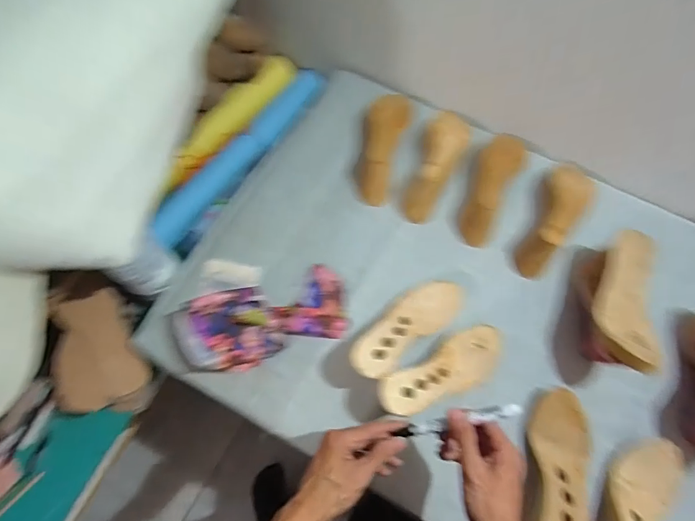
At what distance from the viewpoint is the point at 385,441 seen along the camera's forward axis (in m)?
0.503

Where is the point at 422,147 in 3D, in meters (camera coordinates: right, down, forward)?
(0.143, -0.217, 0.803)

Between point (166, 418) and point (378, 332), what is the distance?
0.975 meters

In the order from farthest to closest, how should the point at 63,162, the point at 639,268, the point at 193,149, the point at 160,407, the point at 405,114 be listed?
the point at 160,407
the point at 193,149
the point at 405,114
the point at 639,268
the point at 63,162

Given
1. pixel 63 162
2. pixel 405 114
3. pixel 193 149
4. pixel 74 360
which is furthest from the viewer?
pixel 193 149

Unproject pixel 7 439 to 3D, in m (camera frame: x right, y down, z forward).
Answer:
(-0.594, 0.312, 0.734)

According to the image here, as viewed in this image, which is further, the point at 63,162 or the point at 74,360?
the point at 74,360

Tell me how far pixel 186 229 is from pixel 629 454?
0.871 m

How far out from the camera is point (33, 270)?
0.486 metres

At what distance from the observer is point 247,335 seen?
0.633 meters

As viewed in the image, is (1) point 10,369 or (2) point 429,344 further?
(2) point 429,344

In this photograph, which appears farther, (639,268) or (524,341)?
(524,341)

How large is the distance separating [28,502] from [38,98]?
0.688m

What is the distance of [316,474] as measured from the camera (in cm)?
47.7

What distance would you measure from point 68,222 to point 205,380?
0.307 m

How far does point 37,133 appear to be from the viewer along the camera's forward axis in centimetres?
43.6

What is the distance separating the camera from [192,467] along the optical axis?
1305 millimetres

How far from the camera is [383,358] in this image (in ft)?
1.974

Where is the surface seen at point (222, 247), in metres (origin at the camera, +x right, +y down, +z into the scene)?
(-0.217, -0.022, 0.726)

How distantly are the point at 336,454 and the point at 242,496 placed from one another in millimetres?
1003

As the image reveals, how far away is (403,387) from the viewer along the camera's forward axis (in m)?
0.591

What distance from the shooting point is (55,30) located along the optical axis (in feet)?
1.439

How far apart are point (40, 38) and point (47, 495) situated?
0.731 m
